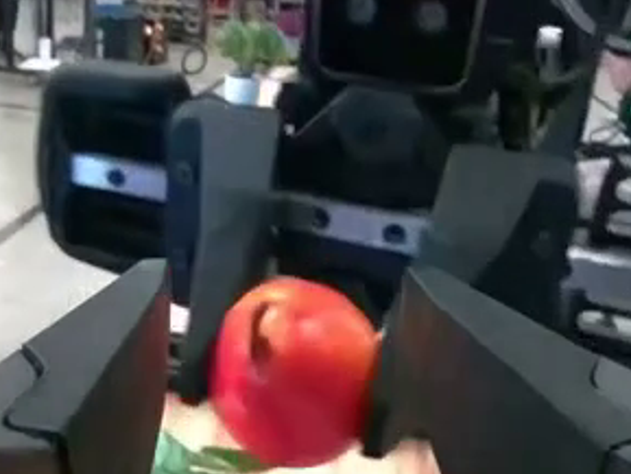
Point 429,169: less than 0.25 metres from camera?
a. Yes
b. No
a
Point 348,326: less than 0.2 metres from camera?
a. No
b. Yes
b
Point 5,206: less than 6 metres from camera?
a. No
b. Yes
b
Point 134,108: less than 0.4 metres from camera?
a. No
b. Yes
b
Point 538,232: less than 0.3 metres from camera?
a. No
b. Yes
b
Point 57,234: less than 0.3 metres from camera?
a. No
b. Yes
b
